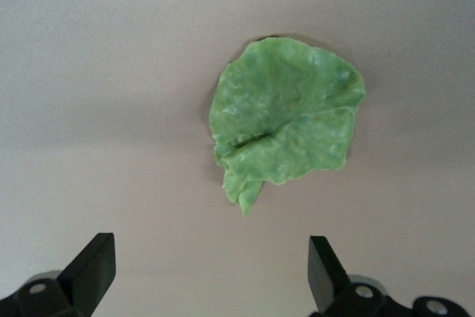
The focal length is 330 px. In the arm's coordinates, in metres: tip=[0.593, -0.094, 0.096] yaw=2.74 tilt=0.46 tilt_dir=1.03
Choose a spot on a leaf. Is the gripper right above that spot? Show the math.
Leaf: at (287, 98)
Going straight down, the gripper lands at: (226, 149)
Gap right in the image ≈ 0.042 m
Gap up in the image ≈ 0.043 m
Image right, in the arm's axes = (cos(yaw), sin(yaw)) = (cos(2.74), sin(2.74)) = (-0.920, 0.391)
Image up, in the arm's axes = (-sin(yaw), cos(yaw)) = (-0.391, -0.920)
Move = gap right × image right + gap up × image up = 0.042 × (-0.920, 0.391) + 0.043 × (-0.391, -0.920) = (-0.055, -0.023) m
New position = tip + move = (0.593, -0.094) + (-0.055, -0.023) = (0.538, -0.117) m
Length of the move = √((-0.055)² + (-0.023)²) = 0.060 m
Lined up (within 0.02 m)? 0.060 ≥ 0.02, so no
